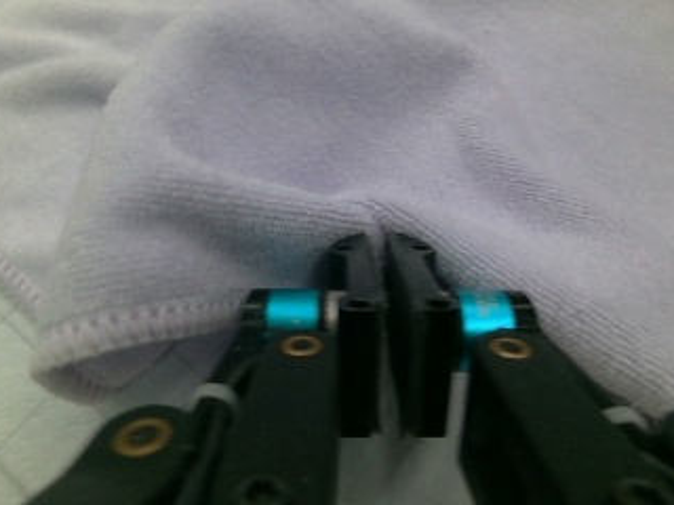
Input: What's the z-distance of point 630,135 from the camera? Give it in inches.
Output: About 5.3 inches
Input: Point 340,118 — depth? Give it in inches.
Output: About 5.1 inches
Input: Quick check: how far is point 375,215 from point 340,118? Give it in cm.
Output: About 4.0 centimetres
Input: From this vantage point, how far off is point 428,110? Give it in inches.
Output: About 5.3 inches
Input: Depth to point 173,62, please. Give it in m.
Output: About 0.114 metres
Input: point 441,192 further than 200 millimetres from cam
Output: Nope
